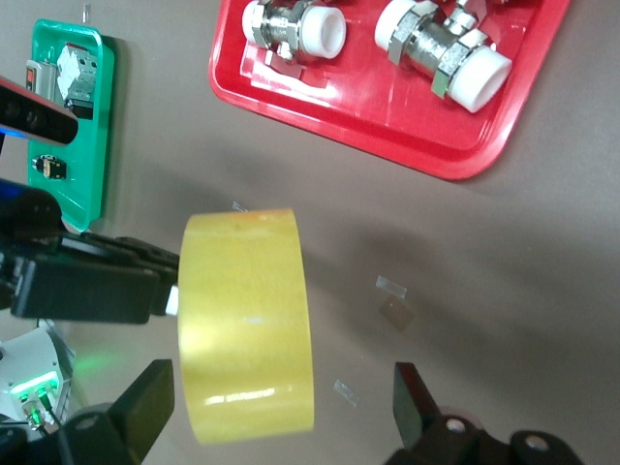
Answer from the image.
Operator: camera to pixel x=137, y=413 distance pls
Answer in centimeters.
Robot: Roughly 11.7 cm.
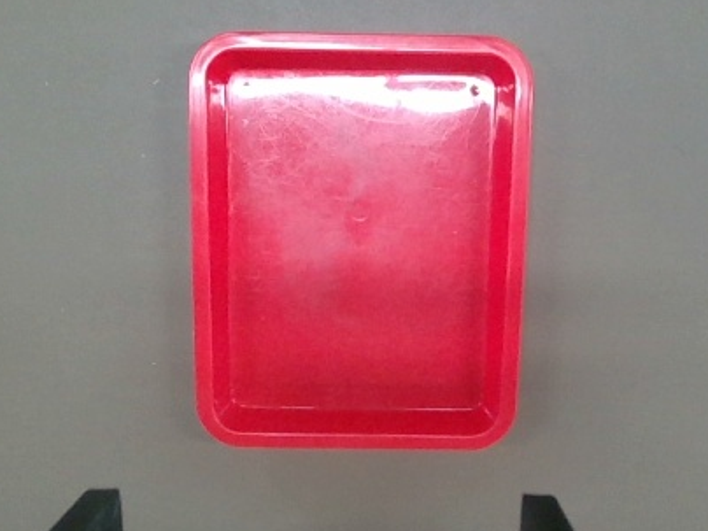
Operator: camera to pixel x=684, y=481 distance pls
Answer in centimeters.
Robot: Roughly 59.1 cm.
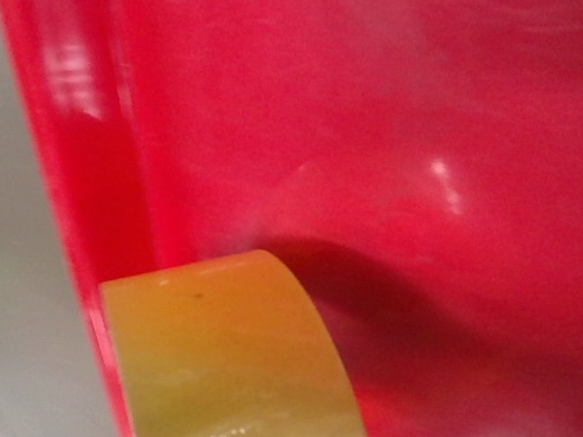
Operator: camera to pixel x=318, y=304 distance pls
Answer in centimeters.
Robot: Roughly 17.9 cm.
